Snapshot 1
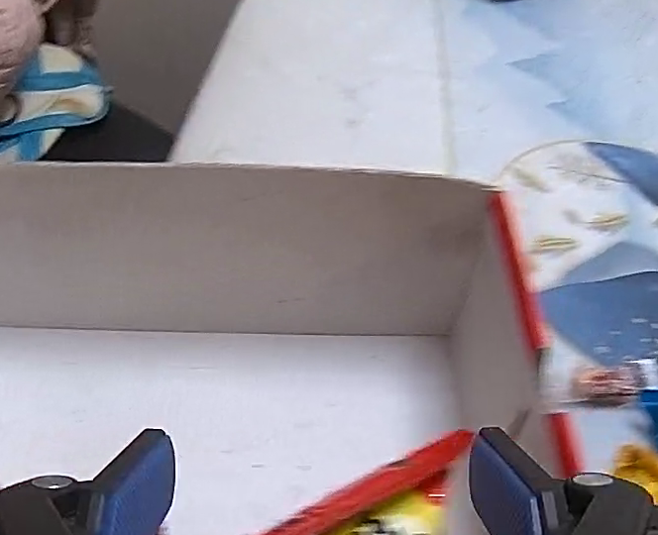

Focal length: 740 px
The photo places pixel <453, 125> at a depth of 552 mm.
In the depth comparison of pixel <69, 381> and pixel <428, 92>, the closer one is pixel <69, 381>.
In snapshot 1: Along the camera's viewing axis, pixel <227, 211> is 337 mm out.
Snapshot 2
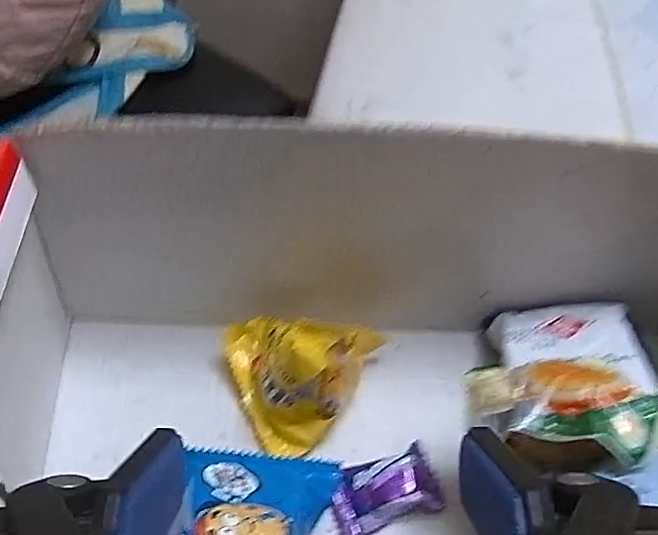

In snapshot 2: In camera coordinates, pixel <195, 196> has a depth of 263 mm.
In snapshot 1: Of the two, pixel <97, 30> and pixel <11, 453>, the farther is pixel <97, 30>.
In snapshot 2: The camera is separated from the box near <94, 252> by 284 mm.
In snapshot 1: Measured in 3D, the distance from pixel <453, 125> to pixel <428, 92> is 46 mm.
